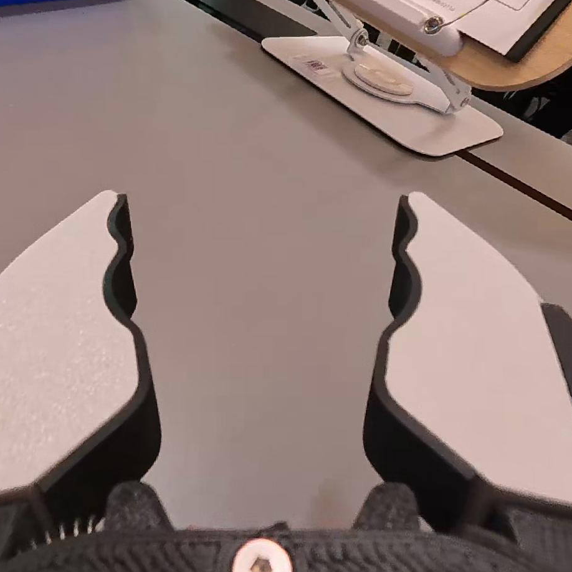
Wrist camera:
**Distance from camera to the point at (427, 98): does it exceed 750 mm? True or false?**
False.

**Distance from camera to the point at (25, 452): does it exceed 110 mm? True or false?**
False.

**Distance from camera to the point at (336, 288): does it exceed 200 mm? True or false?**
True.

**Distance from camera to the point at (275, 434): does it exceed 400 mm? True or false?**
False.

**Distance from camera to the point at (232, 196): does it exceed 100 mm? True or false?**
True.

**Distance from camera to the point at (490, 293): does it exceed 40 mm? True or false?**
True.

